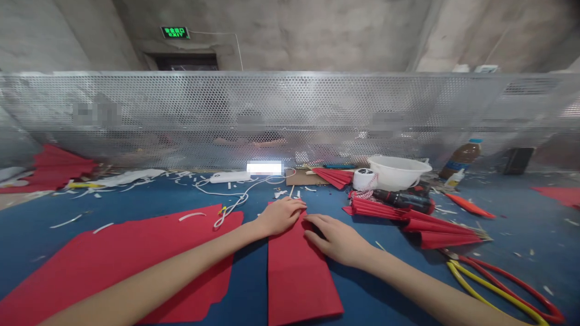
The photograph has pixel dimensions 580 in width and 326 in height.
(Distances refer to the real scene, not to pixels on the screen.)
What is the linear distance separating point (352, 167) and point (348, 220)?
34.8 centimetres

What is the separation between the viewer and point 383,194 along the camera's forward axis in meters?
0.44

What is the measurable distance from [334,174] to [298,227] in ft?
0.98

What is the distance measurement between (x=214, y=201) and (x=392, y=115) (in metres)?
1.79

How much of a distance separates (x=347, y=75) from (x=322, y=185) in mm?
2058

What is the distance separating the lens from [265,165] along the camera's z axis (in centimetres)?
63.3

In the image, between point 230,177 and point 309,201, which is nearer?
point 309,201

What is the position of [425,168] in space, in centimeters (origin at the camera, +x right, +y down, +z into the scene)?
(42.8, 2.4, 44.8)

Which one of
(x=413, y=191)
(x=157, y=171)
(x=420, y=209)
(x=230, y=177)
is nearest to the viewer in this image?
(x=420, y=209)

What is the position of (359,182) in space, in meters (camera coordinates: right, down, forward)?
(0.240, 0.090, 0.494)

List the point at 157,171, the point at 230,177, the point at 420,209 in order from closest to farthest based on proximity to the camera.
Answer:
the point at 420,209
the point at 230,177
the point at 157,171

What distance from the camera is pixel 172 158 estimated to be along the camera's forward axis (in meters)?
0.84

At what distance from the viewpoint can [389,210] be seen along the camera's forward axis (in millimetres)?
386

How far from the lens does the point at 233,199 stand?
0.47 metres

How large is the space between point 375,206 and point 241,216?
371 millimetres

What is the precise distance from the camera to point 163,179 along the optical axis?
0.63 meters

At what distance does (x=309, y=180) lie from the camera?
22.69 inches

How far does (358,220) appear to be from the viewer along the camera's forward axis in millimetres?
376

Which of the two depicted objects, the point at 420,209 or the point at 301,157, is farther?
the point at 301,157

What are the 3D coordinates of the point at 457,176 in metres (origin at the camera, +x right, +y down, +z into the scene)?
(0.616, 0.069, 0.519)

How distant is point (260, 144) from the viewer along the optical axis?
111.5cm

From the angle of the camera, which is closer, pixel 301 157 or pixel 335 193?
pixel 335 193

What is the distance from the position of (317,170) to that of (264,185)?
23.0 cm
